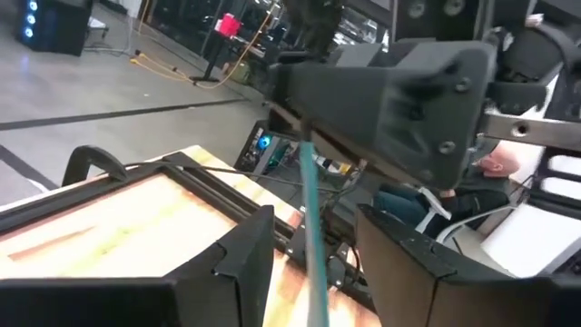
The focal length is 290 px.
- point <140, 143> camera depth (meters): 2.31
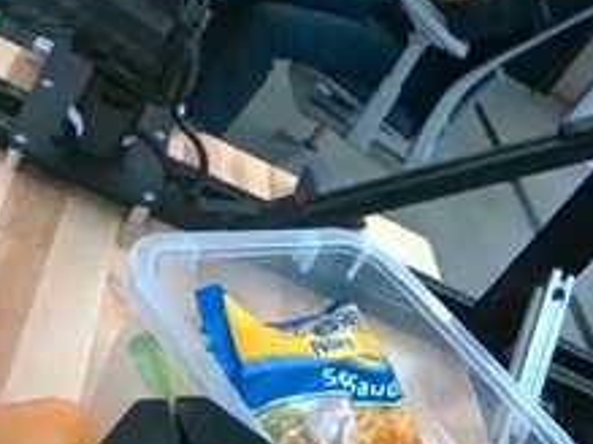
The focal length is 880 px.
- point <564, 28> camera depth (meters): 2.40
